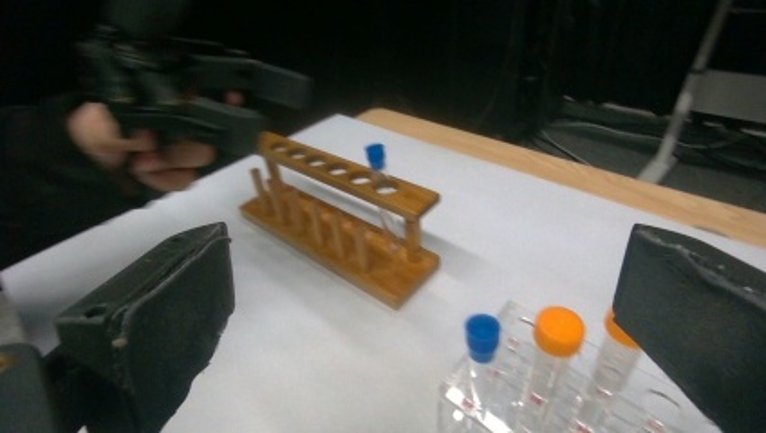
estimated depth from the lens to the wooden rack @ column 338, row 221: 35 centimeters.
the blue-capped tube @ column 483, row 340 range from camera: 18 centimeters.
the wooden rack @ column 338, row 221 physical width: 10 centimeters.
